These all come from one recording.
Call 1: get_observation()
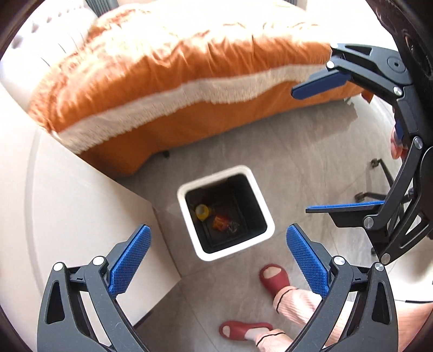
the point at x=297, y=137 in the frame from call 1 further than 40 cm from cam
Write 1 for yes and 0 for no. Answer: 1
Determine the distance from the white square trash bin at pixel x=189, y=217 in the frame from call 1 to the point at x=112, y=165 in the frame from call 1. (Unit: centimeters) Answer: 37 cm.
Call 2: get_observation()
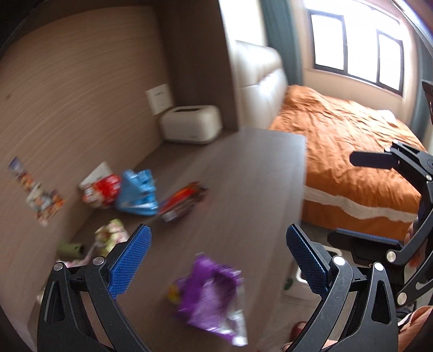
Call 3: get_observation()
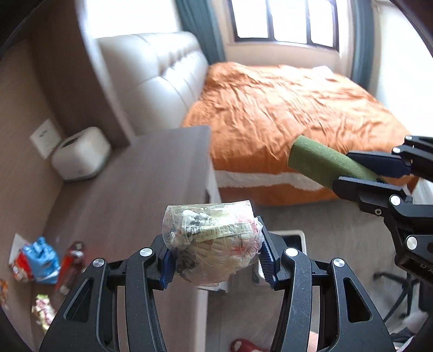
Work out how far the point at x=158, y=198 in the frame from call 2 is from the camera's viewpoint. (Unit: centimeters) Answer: 34 cm.
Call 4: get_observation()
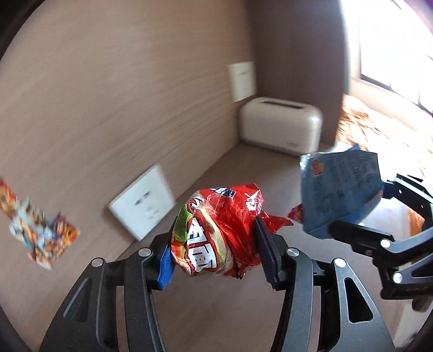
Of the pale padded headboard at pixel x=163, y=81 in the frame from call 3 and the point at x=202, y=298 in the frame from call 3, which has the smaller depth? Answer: The point at x=202, y=298 in the frame from call 3.
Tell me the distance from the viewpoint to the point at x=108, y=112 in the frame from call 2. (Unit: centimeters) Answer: 32 cm.
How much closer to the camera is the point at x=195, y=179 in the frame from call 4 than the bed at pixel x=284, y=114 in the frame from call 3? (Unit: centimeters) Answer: 54 cm.
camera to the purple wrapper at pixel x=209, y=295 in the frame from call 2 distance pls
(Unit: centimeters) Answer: 15 cm.
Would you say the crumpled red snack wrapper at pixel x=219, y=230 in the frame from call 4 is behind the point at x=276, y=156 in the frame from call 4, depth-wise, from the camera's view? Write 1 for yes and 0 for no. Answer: 0
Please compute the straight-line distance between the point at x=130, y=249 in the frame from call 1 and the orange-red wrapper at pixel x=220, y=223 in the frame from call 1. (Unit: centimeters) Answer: 59 cm.
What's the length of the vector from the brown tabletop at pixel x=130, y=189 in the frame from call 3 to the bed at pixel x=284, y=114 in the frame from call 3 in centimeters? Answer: 90 cm.
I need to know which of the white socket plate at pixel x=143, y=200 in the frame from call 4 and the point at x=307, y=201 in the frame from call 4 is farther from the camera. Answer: The white socket plate at pixel x=143, y=200 in the frame from call 4.
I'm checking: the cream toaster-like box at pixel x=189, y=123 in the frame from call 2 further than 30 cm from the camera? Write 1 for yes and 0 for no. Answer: 1
